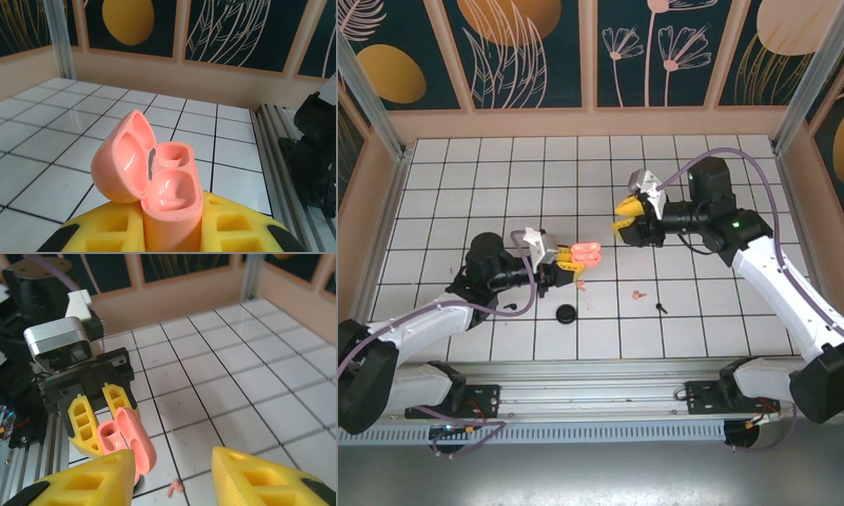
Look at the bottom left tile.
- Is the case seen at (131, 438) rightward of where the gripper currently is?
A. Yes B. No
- B
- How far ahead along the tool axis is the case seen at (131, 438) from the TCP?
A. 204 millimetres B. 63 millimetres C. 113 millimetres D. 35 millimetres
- B
